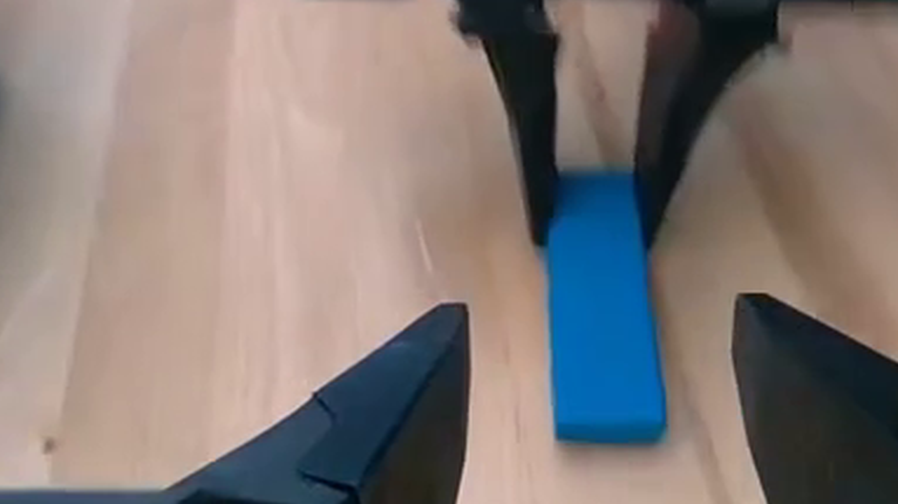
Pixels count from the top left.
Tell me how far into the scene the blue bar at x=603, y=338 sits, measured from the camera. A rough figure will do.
around 22 centimeters

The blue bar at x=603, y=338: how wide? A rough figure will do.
around 3 centimeters

